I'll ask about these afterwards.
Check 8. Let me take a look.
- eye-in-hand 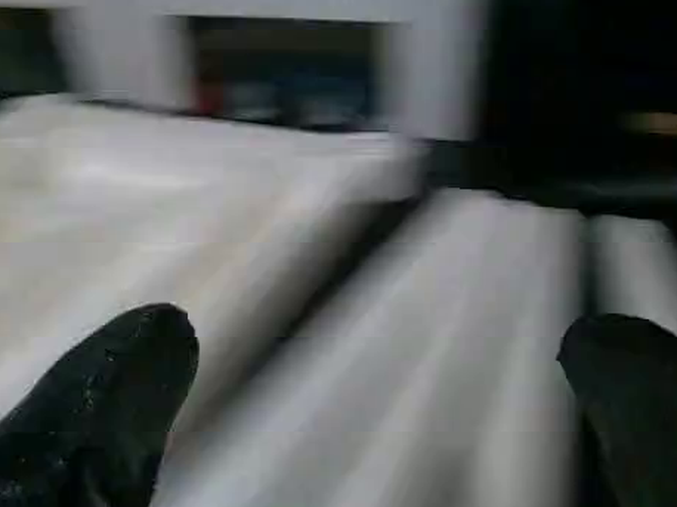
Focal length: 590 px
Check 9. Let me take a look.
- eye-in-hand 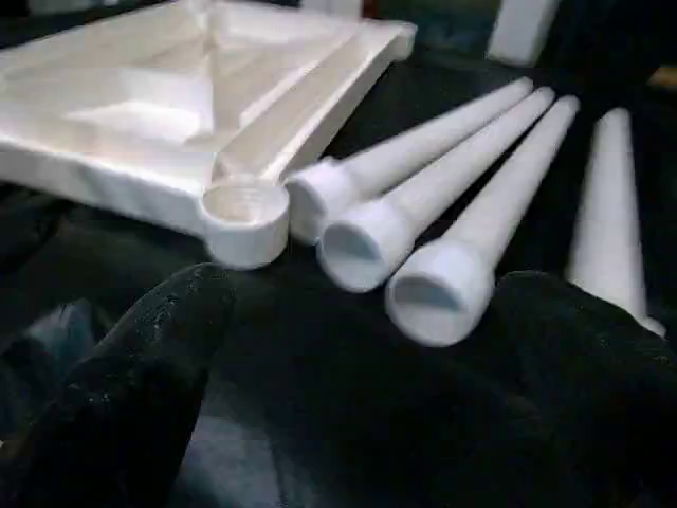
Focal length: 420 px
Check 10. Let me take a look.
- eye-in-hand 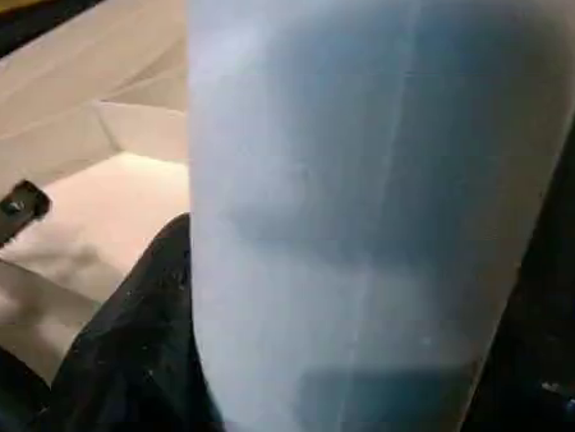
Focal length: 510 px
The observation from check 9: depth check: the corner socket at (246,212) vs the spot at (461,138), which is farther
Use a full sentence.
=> Seen from the camera, of the corner socket at (246,212) and the spot at (461,138) the further one is the spot at (461,138).
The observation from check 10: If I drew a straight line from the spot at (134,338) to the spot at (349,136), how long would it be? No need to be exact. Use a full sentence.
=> The estimated distance from the spot at (349,136) to the spot at (134,338) is 4 centimetres.
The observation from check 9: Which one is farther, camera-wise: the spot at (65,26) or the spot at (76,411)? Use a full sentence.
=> Of the two, the spot at (65,26) and the spot at (76,411), the farther is the spot at (65,26).
